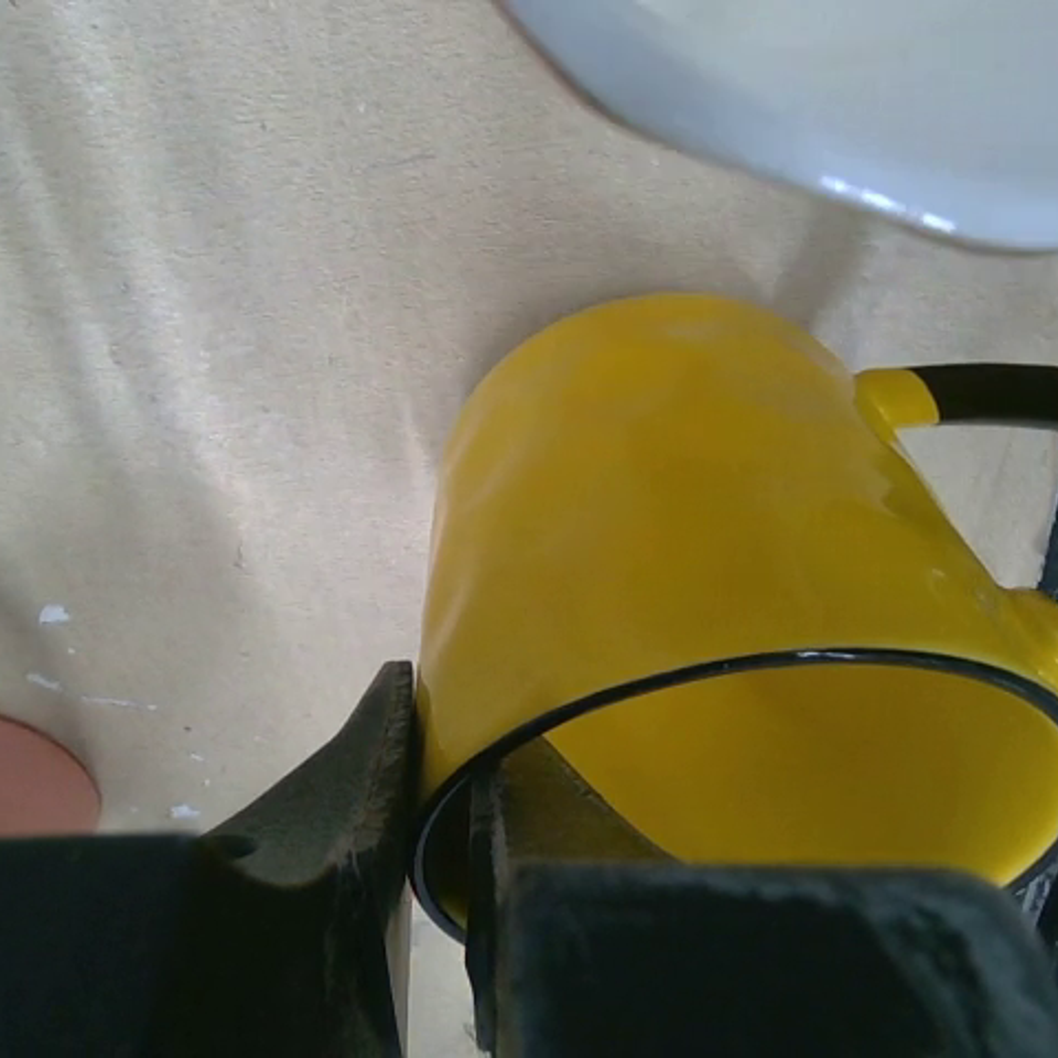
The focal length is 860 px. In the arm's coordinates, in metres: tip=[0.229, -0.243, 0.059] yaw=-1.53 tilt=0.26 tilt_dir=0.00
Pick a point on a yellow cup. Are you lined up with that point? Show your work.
Yellow cup: at (735, 552)
Spot straight below the gripper: (455, 680)
Error right in the image ~ 0.034 m
Error up in the image ~ 0.047 m
Image right, in the arm's axes = (cos(yaw), sin(yaw)) = (cos(-1.53), sin(-1.53)) = (0.041, -0.999)
Image up, in the arm's axes = (-sin(yaw), cos(yaw)) = (0.999, 0.041)
Move = error right * image right + error up * image up = 0.034 * (0.041, -0.999) + 0.047 * (0.999, 0.041) = (0.048, -0.032) m
New position = tip + move = (0.229, -0.243) + (0.048, -0.032) = (0.277, -0.275) m
Length of the move = sqrt(0.048**2 + (-0.032)**2) = 0.058 m
Lined up (within 0.02 m)? 0.058 >= 0.02, so no
